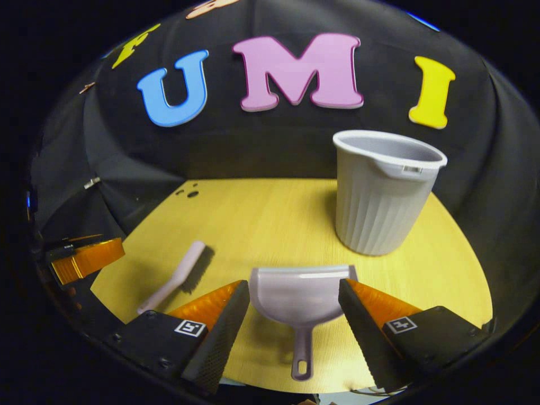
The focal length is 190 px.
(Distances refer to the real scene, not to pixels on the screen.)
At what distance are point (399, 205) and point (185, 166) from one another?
76.2 cm

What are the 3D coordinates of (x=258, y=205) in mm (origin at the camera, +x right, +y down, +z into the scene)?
(-38, 9, 596)

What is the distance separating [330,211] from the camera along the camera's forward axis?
527 mm

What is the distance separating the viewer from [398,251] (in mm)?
349

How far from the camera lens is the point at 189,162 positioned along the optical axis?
2.259 ft

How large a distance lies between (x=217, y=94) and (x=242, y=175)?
0.366 m

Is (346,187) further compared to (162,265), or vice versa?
(162,265)

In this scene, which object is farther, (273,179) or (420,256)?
(273,179)

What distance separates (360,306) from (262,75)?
1.871ft

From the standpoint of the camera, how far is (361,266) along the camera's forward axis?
1.133 feet

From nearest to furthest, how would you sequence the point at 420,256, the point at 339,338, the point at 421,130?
1. the point at 339,338
2. the point at 420,256
3. the point at 421,130

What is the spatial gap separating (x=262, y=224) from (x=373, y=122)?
0.483 m

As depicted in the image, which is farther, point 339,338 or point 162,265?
point 162,265

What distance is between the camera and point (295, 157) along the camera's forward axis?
23.42 inches

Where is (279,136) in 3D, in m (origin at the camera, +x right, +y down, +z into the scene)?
(0.027, -0.238, 0.542)

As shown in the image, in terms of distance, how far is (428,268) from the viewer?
10.98 inches

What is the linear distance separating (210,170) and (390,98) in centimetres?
71.6

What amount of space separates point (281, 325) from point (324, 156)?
55.6 cm

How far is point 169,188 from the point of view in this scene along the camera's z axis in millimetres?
784

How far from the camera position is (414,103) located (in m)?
0.323

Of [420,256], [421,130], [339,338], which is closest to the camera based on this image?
[339,338]

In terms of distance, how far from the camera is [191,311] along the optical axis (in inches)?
3.37

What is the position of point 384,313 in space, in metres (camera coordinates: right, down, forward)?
(0.065, 0.074, 0.070)
